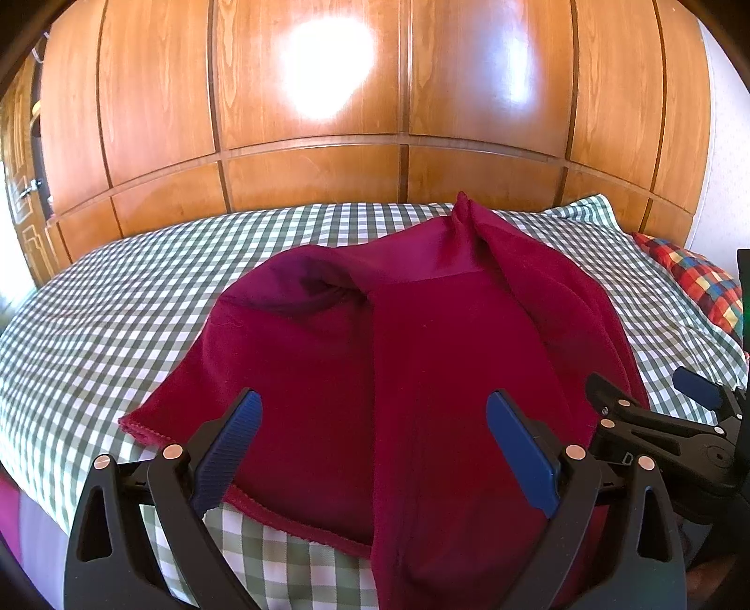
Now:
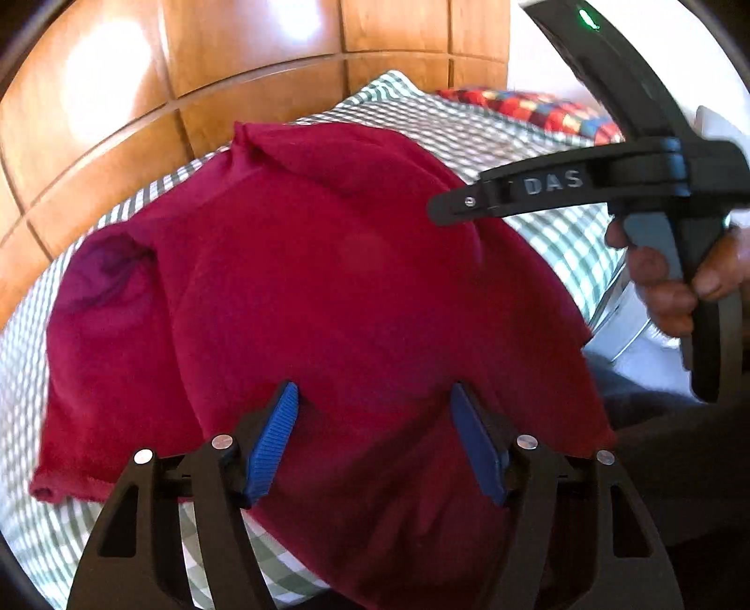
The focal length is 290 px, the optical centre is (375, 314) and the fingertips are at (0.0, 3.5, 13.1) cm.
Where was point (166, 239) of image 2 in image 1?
[384, 299]
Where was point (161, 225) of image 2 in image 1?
[381, 281]
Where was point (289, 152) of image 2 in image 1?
[515, 271]
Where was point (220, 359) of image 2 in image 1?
[414, 454]
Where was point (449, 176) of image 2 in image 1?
[629, 357]
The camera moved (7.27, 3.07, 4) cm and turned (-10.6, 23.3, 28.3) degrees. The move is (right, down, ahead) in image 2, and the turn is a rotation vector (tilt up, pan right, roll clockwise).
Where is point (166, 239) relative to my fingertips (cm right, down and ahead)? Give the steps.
Match in image 1: (384, 299)
Lens distortion: too large to triangulate
Estimated depth ≈ 19.3 cm
Right of the camera ≈ -17.7 cm
Down from the camera ≈ -6.4 cm
Offset = (right, down, depth) - fingertips = (-17.7, -6.4, 19.3) - (0.0, 3.5, 13.1) = (-17.7, -9.9, 6.2) cm
Between the fingers? no
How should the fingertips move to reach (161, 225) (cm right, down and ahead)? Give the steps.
Match in image 1: (381, 281)
Lens distortion: too large to triangulate
Estimated depth ≈ 19.8 cm
Right of the camera ≈ -19.1 cm
Down from the camera ≈ -7.9 cm
Offset = (right, down, depth) - fingertips = (-19.1, -7.9, 19.8) - (0.0, 3.5, 13.1) = (-19.1, -11.4, 6.7) cm
Between the fingers? no
